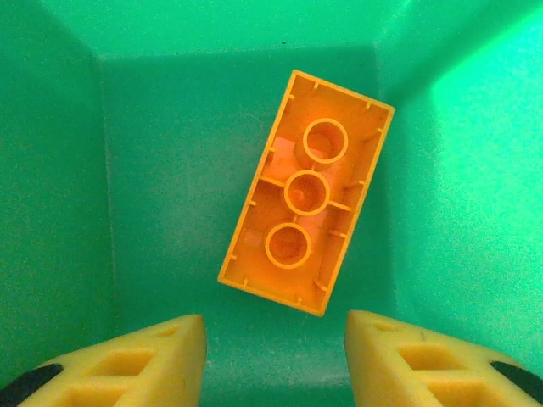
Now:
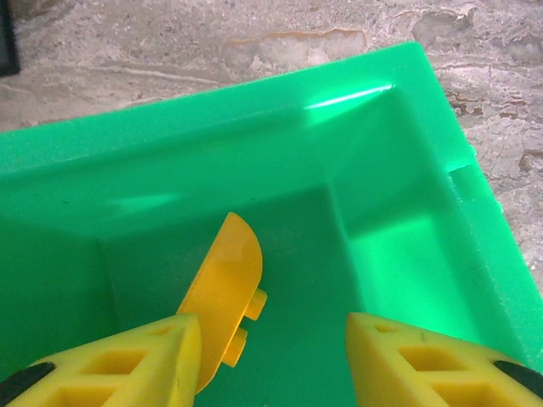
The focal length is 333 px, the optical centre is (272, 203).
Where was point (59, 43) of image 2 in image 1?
out of view
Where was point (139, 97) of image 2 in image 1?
out of view
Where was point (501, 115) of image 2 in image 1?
out of view
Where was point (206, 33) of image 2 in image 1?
out of view
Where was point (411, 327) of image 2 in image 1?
on the gripper
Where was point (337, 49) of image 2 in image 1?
out of view
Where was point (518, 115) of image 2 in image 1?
out of view
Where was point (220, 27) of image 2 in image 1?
out of view
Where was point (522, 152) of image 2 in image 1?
out of view
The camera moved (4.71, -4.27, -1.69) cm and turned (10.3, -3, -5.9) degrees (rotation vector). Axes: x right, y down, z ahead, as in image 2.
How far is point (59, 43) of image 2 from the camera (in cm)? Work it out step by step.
In image 1: out of view, so can't triangulate
Depth ≈ 16.2 cm
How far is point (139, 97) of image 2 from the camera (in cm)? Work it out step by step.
In image 1: out of view, so can't triangulate
Depth ≈ 15.7 cm
